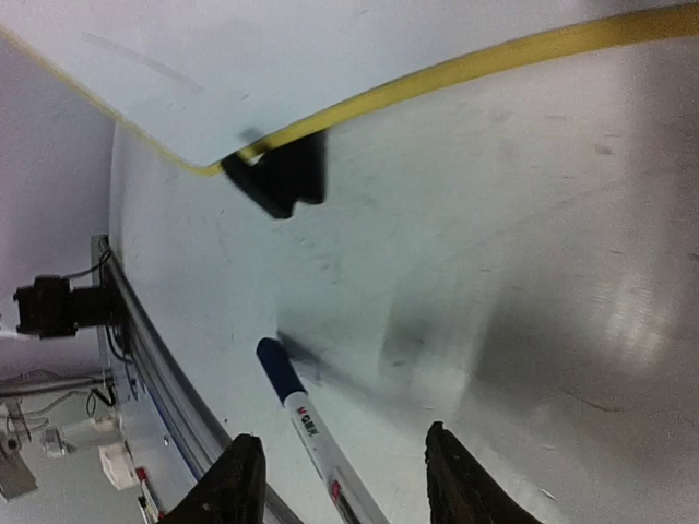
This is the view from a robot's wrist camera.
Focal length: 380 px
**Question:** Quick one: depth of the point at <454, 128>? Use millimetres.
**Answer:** Approximately 102 millimetres.

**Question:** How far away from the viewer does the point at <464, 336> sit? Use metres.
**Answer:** It's 0.105 metres away.

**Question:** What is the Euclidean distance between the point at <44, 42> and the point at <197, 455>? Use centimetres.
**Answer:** It's about 29.8 centimetres.

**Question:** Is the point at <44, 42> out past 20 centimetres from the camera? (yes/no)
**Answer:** No

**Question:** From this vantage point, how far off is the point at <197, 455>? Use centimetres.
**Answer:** Roughly 26.8 centimetres.

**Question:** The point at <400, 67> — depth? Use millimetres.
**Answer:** I'd estimate 80 millimetres.

